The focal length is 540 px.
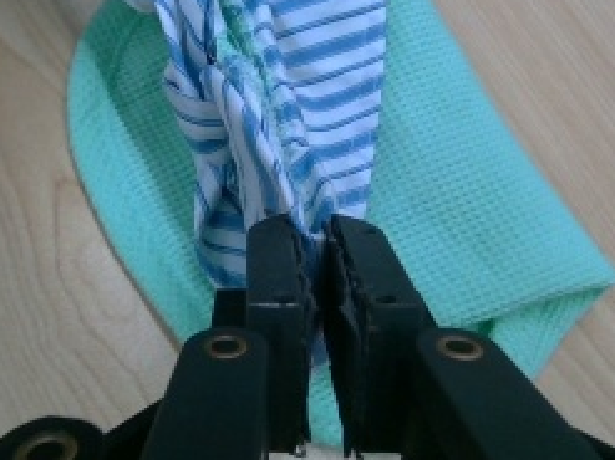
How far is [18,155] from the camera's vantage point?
0.488 feet

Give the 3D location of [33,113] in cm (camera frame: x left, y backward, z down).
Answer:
(8.2, -15.4, -3.5)

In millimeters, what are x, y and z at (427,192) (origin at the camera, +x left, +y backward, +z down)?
(-35, -162, -11)

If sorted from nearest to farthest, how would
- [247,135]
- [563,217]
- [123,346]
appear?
[247,135] < [123,346] < [563,217]

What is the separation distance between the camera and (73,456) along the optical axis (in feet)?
0.180

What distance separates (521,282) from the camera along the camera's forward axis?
157 mm

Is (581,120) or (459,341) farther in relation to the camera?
(581,120)

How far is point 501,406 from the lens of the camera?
61 mm

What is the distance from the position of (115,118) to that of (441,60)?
10.4 cm

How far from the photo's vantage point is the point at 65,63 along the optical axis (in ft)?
0.535

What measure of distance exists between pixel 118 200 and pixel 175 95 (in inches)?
1.55

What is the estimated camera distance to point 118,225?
14.7cm

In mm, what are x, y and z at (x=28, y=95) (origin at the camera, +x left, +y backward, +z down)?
(84, -156, -40)

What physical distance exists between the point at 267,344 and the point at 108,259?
0.090 meters

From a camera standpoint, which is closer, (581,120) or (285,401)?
(285,401)

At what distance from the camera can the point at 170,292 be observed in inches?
5.60

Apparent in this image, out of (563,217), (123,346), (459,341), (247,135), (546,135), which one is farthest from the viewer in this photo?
(546,135)

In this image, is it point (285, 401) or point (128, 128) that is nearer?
point (285, 401)

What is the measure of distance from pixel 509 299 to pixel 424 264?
0.025 meters

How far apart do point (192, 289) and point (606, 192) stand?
0.146 meters

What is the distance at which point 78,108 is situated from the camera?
15.6 cm

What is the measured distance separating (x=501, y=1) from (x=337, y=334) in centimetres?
18.2

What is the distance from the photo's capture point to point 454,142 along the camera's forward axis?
167 millimetres
